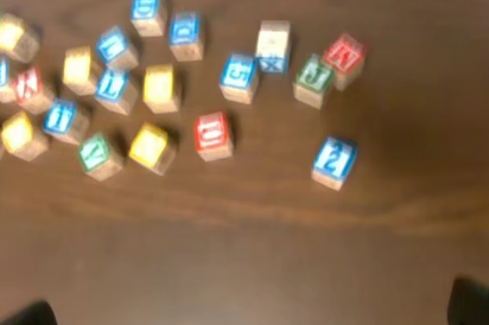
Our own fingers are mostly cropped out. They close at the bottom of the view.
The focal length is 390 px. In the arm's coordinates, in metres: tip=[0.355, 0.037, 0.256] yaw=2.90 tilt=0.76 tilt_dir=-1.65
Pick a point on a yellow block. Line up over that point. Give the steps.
Yellow block: pixel (150, 144)
Spot straight below the gripper: (287, 311)
Offset right in the picture ≈ -0.128 m
Offset up in the picture ≈ 0.155 m
Picture right, in the arm's axes = (cos(yaw), sin(yaw)) = (cos(2.90), sin(2.90)) = (-0.971, 0.239)
Picture up, in the arm's axes = (-sin(yaw), cos(yaw)) = (-0.239, -0.971)
Move = offset right × picture right + offset up × picture up = -0.128 × (-0.971, 0.239) + 0.155 × (-0.239, -0.971) = (0.087, -0.181) m
Target = tip + move = (0.355, 0.037) + (0.087, -0.181) = (0.442, -0.144) m
Distance to move = √(0.087² + (-0.181)²) = 0.201 m
Lined up to begin with (within 0.02 m)? 0.201 ≥ 0.02, so no
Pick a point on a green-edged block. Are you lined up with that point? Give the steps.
Green-edged block: pixel (316, 74)
Spot straight below the gripper: (287, 311)
Offset right in the picture ≈ 0.037 m
Offset up in the picture ≈ 0.215 m
Picture right, in the arm's axes = (cos(yaw), sin(yaw)) = (cos(2.90), sin(2.90)) = (-0.971, 0.239)
Picture up, in the arm's axes = (-sin(yaw), cos(yaw)) = (-0.239, -0.971)
Move = offset right × picture right + offset up × picture up = 0.037 × (-0.971, 0.239) + 0.215 × (-0.239, -0.971) = (-0.087, -0.200) m
Target = tip + move = (0.355, 0.037) + (-0.087, -0.200) = (0.268, -0.163) m
Distance to move = √((-0.087)² + (-0.200)²) = 0.218 m
Lined up (within 0.02 m)? 0.218 ≥ 0.02, so no
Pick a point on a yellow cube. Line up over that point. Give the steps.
Yellow cube: pixel (160, 87)
Spot straight below the gripper: (287, 311)
Offset right in the picture ≈ -0.121 m
Offset up in the picture ≈ 0.217 m
Picture right, in the arm's axes = (cos(yaw), sin(yaw)) = (cos(2.90), sin(2.90)) = (-0.971, 0.239)
Picture up, in the arm's axes = (-sin(yaw), cos(yaw)) = (-0.239, -0.971)
Move = offset right × picture right + offset up × picture up = -0.121 × (-0.971, 0.239) + 0.217 × (-0.239, -0.971) = (0.066, -0.240) m
Target = tip + move = (0.355, 0.037) + (0.066, -0.240) = (0.421, -0.203) m
Distance to move = √(0.066² + (-0.240)²) = 0.249 m
Lined up to begin with (within 0.02 m)? 0.249 ≥ 0.02, so no
